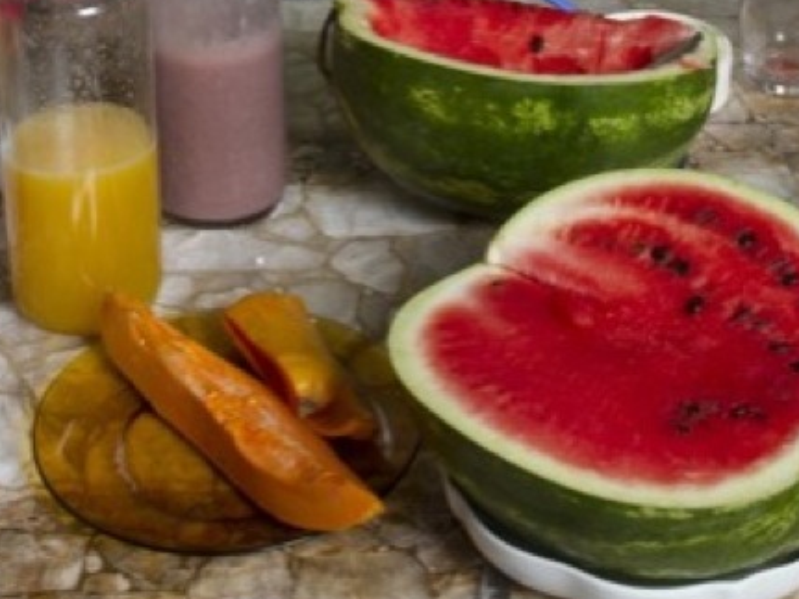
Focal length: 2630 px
Q1. Estimate the distance from the camera to the drinking glass at <792, 10>. No need to be exact. Reply in plain English.
A1. The depth at the drinking glass at <792, 10> is 6 feet.

Q2. Estimate the distance from the camera to the halved watermelon at <660, 377>. No need to be exact. Reply in plain English.
A2. The depth at the halved watermelon at <660, 377> is 5 feet.

Q3. Estimate the distance from the camera to the sliced papaya at <236, 423>. No need to be exact. Reply in plain English.
A3. The depth at the sliced papaya at <236, 423> is 5 feet.

